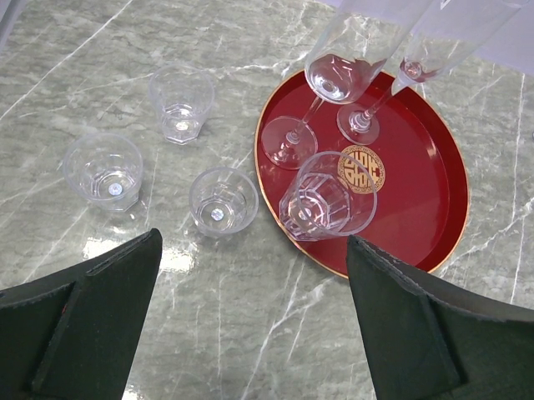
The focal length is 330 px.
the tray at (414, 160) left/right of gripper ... right
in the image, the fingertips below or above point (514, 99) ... below
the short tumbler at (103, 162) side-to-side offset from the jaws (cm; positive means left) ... 17.1
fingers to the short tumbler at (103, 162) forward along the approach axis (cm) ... 17.0
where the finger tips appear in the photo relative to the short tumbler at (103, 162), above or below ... below
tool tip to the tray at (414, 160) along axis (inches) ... 10.3
